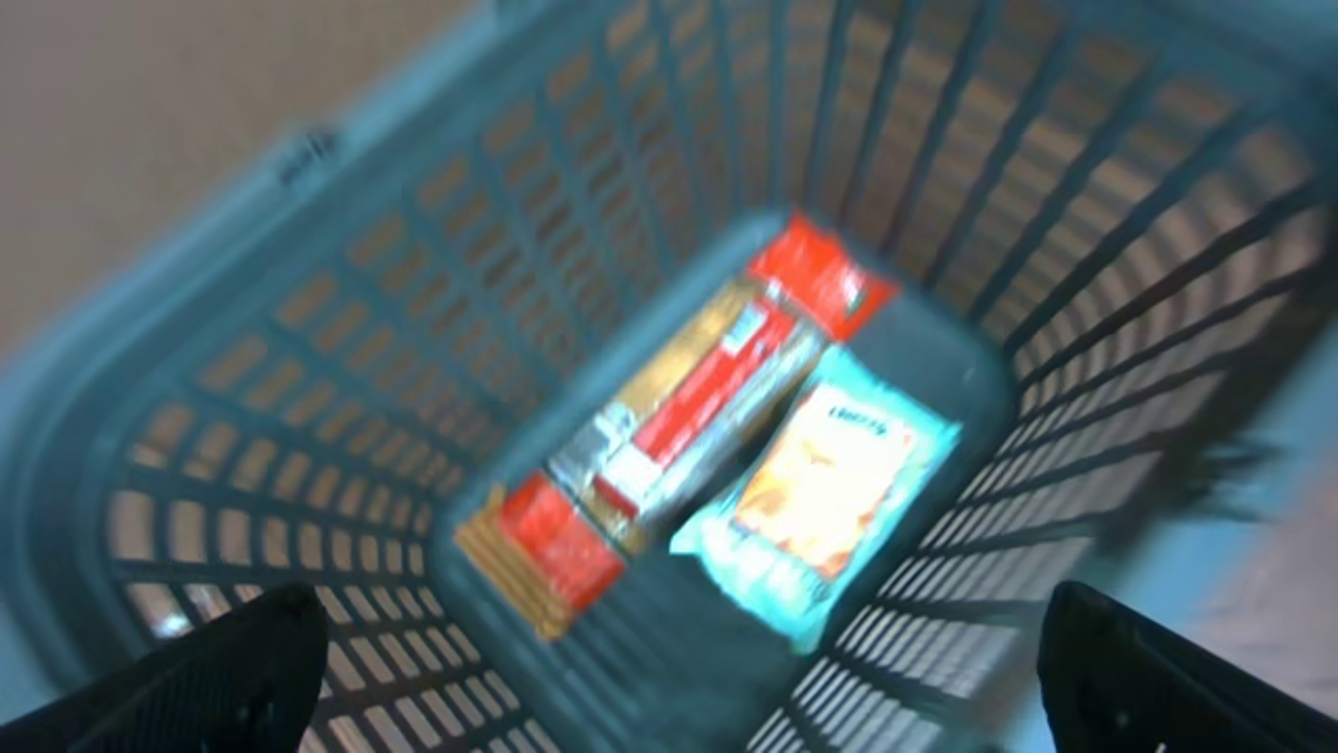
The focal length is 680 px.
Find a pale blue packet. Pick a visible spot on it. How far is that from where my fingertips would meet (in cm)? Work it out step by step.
Where the fingertips would meet: at (664, 619), depth ≈ 9.5 cm
Pale blue packet: at (787, 534), depth ≈ 29.3 cm
Ahead = object depth − fingertip depth = 29.3 − 9.5 = 19.8 cm
Right of the fingertips ≈ 5.1 cm
Down from the fingertips ≈ 3.3 cm
Total distance = √(ahead² + right² + down²) = √(19.8² + 5.1² + 3.3²) = 20.7 cm
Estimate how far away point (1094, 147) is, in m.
0.294
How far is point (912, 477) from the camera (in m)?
0.299
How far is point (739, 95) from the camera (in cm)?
39.0
